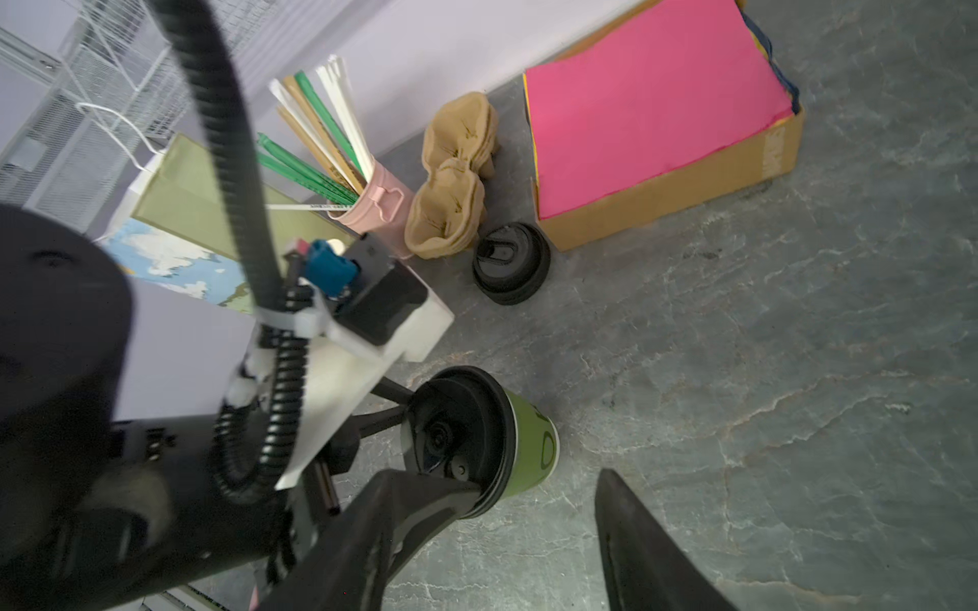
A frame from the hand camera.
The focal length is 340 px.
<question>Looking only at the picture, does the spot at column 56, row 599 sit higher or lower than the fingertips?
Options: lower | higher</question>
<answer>lower</answer>
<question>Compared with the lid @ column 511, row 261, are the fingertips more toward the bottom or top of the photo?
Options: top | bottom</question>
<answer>bottom</answer>
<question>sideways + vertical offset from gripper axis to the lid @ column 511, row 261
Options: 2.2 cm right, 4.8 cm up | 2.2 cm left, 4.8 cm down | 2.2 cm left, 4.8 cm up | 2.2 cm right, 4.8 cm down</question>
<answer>2.2 cm right, 4.8 cm down</answer>
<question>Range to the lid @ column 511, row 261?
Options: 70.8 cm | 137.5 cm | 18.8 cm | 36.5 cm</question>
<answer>36.5 cm</answer>
